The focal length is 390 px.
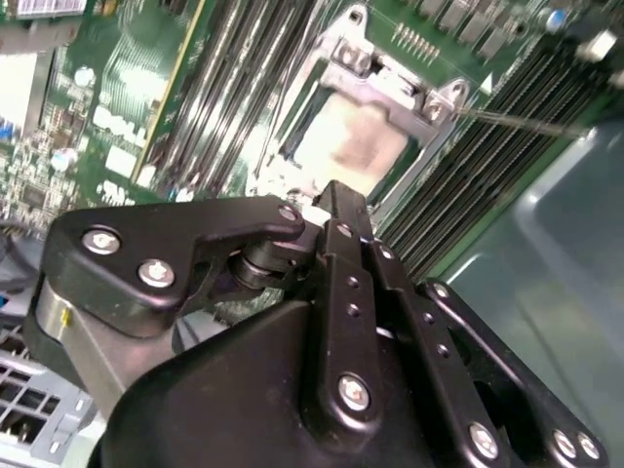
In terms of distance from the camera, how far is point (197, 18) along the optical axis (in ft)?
0.439

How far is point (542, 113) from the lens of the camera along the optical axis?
0.175 meters

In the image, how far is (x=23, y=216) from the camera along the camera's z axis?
217 millimetres

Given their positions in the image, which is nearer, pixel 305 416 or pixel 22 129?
pixel 305 416

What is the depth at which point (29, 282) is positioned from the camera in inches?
8.75

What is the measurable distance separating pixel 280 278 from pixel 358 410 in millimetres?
59

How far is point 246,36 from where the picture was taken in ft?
0.536

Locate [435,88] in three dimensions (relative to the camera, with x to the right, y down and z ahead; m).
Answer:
(0.056, -0.065, 0.174)

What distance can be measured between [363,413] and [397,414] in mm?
16

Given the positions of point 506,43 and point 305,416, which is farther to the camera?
point 506,43

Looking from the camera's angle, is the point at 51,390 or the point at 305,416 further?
the point at 51,390

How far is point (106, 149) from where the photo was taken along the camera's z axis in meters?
0.195

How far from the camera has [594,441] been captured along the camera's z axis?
0.088 m

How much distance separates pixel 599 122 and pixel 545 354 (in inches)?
4.43

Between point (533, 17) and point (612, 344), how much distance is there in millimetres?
131

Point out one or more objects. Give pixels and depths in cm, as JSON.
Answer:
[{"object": "pale silver-grey square cpu", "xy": [356, 146], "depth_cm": 18.2}]

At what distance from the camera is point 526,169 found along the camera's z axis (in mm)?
189

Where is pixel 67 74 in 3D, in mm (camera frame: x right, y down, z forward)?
(-112, -72, 176)
